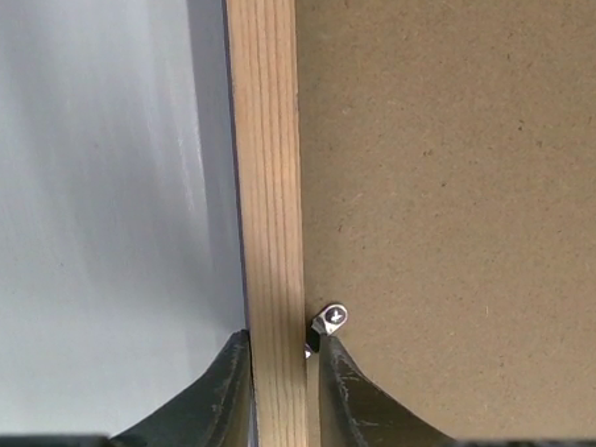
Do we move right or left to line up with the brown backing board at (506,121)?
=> Right, I think.
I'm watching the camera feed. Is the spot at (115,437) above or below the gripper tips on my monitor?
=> The spot at (115,437) appears below the gripper tips in the 2D image.
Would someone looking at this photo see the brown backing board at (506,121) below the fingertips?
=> No.
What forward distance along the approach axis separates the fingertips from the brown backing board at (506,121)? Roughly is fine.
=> Approx. 64 millimeters.
